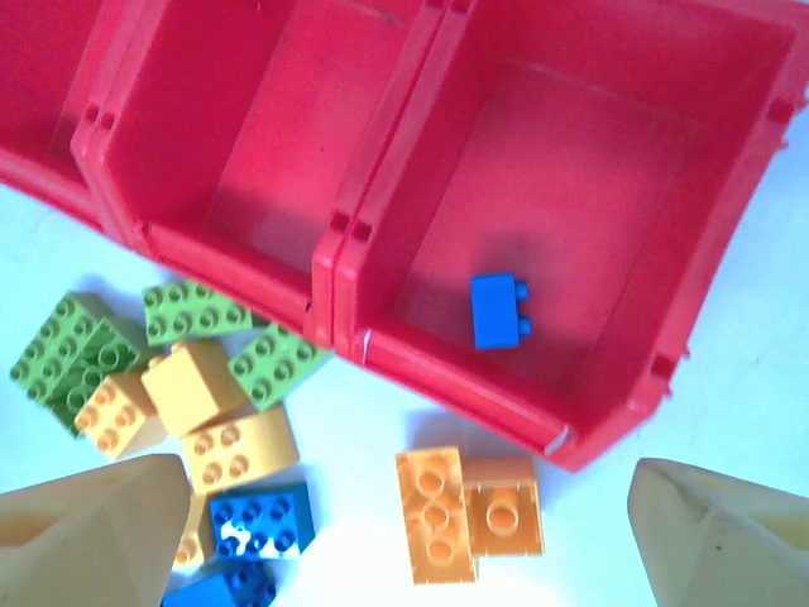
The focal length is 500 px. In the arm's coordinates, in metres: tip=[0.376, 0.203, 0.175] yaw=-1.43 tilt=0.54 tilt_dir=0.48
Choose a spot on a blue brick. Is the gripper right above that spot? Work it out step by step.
Blue brick: pixel (259, 524)
Where the gripper would land: (461, 394)
Offset right in the image ~ -0.105 m
Offset up in the image ~ -0.074 m
Image right, in the arm's axes = (cos(yaw), sin(yaw)) = (cos(-1.43), sin(-1.43)) = (0.140, -0.990)
Image up, in the arm's axes = (-sin(yaw), cos(yaw)) = (0.990, 0.140)
Move = offset right * image right + offset up * image up = -0.105 * (0.140, -0.990) + (-0.074) * (0.990, 0.140) = (-0.088, 0.094) m
Target = tip + move = (0.376, 0.203) + (-0.088, 0.094) = (0.288, 0.297) m
Distance to move = sqrt((-0.088)**2 + 0.094**2) = 0.129 m
Lined up (within 0.02 m)? 0.129 >= 0.02, so no
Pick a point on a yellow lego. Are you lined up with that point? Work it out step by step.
Yellow lego: pixel (192, 388)
Where the gripper would land: (461, 394)
Offset right in the image ~ -0.137 m
Offset up in the image ~ -0.004 m
Image right, in the arm's axes = (cos(yaw), sin(yaw)) = (cos(-1.43), sin(-1.43)) = (0.140, -0.990)
Image up, in the arm's axes = (-sin(yaw), cos(yaw)) = (0.990, 0.140)
Move = offset right * image right + offset up * image up = -0.137 * (0.140, -0.990) + (-0.004) * (0.990, 0.140) = (-0.023, 0.135) m
Target = tip + move = (0.376, 0.203) + (-0.023, 0.135) = (0.353, 0.338) m
Distance to move = sqrt((-0.023)**2 + 0.135**2) = 0.137 m
Lined up (within 0.02 m)? 0.137 >= 0.02, so no
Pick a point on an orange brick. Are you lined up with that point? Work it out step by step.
Orange brick: pixel (434, 506)
Where the gripper would land: (461, 394)
Offset right in the image ~ -0.015 m
Offset up in the image ~ -0.056 m
Image right, in the arm's axes = (cos(yaw), sin(yaw)) = (cos(-1.43), sin(-1.43)) = (0.140, -0.990)
Image up, in the arm's axes = (-sin(yaw), cos(yaw)) = (0.990, 0.140)
Move = offset right * image right + offset up * image up = -0.015 * (0.140, -0.990) + (-0.056) * (0.990, 0.140) = (-0.058, 0.007) m
Target = tip + move = (0.376, 0.203) + (-0.058, 0.007) = (0.318, 0.210) m
Distance to move = sqrt((-0.058)**2 + 0.007**2) = 0.058 m
Lined up (within 0.02 m)? 0.058 >= 0.02, so no
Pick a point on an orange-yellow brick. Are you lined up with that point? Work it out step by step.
Orange-yellow brick: pixel (119, 416)
Where the gripper would land: (461, 394)
Offset right in the image ~ -0.173 m
Offset up in the image ~ -0.019 m
Image right, in the arm's axes = (cos(yaw), sin(yaw)) = (cos(-1.43), sin(-1.43)) = (0.140, -0.990)
Image up, in the arm's axes = (-sin(yaw), cos(yaw)) = (0.990, 0.140)
Move = offset right * image right + offset up * image up = -0.173 * (0.140, -0.990) + (-0.019) * (0.990, 0.140) = (-0.043, 0.169) m
Target = tip + move = (0.376, 0.203) + (-0.043, 0.169) = (0.333, 0.372) m
Distance to move = sqrt((-0.043)**2 + 0.169**2) = 0.174 m
Lined up (within 0.02 m)? 0.174 >= 0.02, so no
